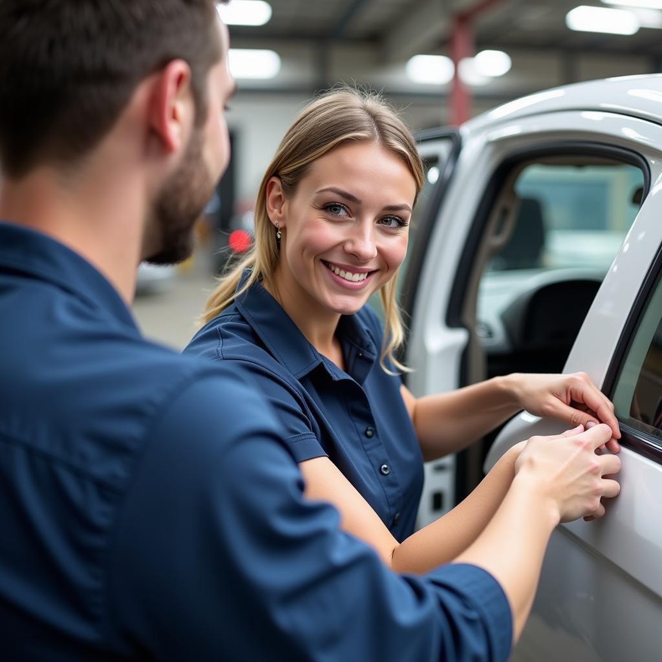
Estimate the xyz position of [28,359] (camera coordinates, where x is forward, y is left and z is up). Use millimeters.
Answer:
(750, 312, -30)

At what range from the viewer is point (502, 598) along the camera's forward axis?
920 millimetres

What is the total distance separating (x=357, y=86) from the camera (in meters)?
1.86

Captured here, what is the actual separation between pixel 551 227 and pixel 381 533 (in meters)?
5.78

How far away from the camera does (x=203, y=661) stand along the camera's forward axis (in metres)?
0.74

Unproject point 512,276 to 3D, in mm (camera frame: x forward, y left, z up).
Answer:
(3975, -994, 299)

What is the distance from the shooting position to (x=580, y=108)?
64.4 inches

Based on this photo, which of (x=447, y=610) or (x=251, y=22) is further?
(x=251, y=22)

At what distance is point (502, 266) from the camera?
405 cm

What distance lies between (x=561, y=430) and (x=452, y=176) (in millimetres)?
1139

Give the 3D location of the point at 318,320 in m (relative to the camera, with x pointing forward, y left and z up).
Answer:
(1.66, 0.03, 0.02)

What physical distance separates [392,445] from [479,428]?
30 centimetres

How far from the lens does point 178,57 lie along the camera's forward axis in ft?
2.84

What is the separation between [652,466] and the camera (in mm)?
1216

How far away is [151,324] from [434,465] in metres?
7.14

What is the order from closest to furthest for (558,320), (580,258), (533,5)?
(558,320)
(580,258)
(533,5)

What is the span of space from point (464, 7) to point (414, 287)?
8.89 metres

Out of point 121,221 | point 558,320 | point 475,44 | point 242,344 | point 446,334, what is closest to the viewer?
point 121,221

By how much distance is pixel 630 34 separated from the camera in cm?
1335

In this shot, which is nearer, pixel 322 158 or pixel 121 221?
pixel 121 221

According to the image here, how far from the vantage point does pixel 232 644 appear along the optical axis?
74 cm

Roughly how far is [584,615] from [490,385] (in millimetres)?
606

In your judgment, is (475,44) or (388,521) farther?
(475,44)
